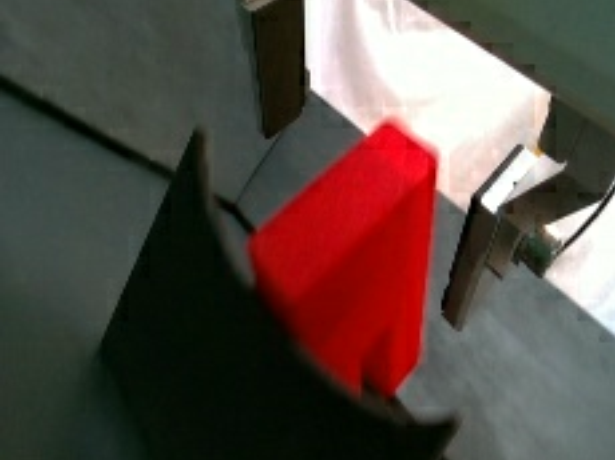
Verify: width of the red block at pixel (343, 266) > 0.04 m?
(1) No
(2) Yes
(2)
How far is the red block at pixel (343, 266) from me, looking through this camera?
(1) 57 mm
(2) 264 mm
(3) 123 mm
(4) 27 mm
(3)
